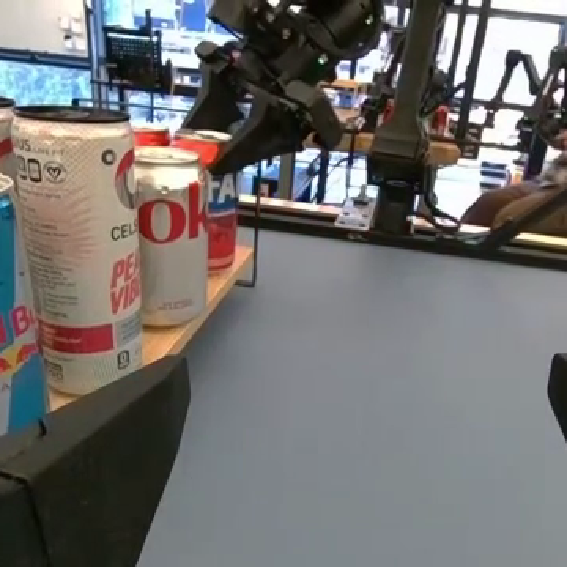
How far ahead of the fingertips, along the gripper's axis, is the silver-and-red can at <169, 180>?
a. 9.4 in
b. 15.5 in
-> a.
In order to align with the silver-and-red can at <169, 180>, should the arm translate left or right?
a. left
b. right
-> a.
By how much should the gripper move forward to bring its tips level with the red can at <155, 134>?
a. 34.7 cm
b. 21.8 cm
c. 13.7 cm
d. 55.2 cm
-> a.
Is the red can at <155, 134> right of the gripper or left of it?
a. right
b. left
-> b.
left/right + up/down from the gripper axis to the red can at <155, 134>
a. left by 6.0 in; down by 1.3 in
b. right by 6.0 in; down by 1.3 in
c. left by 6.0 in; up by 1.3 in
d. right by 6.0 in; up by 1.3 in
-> c.
